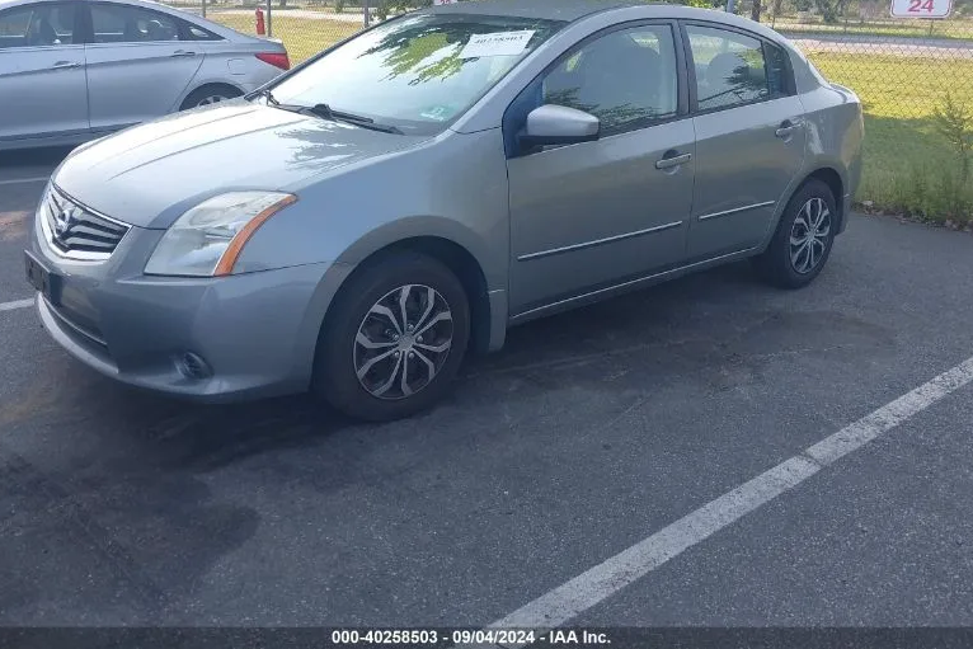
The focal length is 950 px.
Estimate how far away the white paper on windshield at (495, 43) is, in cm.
455.9
